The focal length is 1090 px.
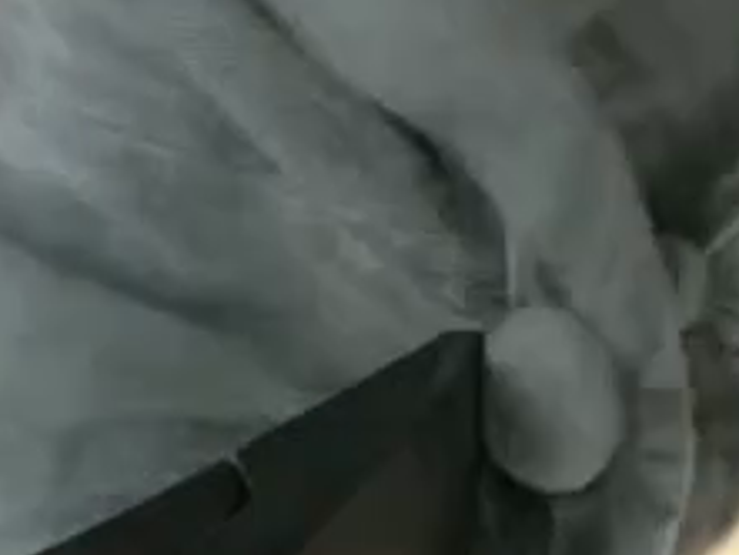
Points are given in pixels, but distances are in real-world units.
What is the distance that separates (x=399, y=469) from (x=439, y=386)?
1.2 centimetres

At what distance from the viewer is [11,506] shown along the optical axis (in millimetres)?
143

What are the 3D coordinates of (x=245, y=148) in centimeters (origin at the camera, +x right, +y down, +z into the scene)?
(-1.4, -1.5, 13.3)

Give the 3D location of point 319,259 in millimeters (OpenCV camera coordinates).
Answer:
(-5, -2, 133)

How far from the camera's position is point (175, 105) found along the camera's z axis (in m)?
0.135

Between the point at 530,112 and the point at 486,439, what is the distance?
0.120 ft

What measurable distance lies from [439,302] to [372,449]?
4.7 centimetres

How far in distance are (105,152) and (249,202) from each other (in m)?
0.018

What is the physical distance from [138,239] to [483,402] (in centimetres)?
4.9

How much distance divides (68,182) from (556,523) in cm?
7.0

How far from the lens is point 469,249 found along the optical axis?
12.6cm

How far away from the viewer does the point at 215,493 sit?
7.5 cm

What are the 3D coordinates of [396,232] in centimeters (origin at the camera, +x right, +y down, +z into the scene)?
(0.3, -0.5, 12.8)

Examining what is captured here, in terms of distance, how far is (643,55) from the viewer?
13.7 cm

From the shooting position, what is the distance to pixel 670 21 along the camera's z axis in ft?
0.452

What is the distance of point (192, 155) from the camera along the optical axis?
0.135m

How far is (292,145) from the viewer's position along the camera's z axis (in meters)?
0.129

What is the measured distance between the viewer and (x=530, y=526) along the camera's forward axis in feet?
0.395
